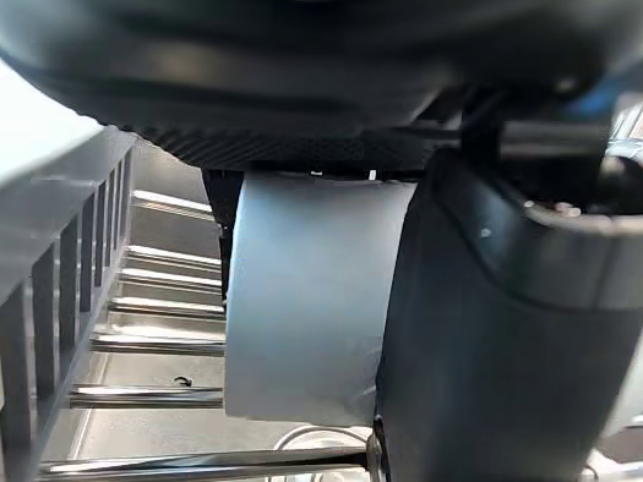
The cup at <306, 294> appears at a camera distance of 7 cm.
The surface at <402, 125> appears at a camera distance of 6 cm.
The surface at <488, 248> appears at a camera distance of 5 cm.
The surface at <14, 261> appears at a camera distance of 10 cm.
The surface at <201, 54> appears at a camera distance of 4 cm.
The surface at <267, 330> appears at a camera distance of 8 cm.
